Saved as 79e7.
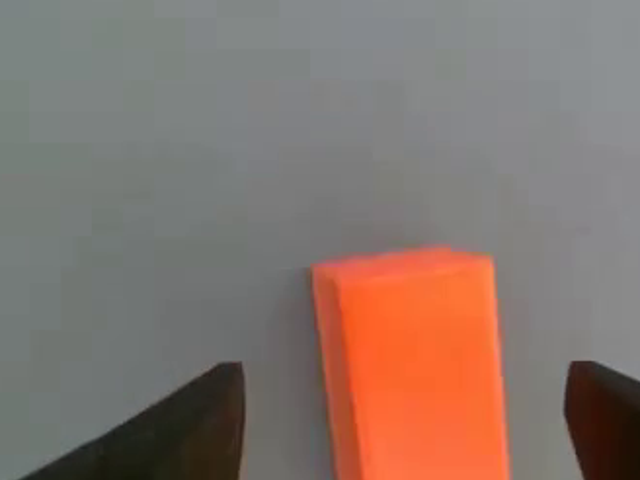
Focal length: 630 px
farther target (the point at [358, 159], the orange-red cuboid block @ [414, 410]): point at [358, 159]
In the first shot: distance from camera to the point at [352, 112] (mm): 141
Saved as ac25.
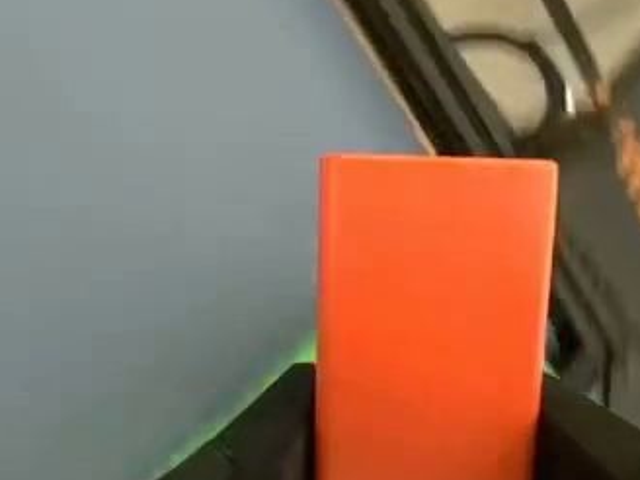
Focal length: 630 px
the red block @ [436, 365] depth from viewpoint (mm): 80
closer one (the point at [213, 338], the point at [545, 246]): point at [545, 246]
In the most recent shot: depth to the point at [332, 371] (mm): 81
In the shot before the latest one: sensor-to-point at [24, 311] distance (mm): 129
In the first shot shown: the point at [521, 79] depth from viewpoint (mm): 149
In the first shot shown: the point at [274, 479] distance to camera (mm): 141
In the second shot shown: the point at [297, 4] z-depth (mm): 237
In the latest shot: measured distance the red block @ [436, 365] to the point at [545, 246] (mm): 21
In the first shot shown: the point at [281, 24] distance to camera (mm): 137
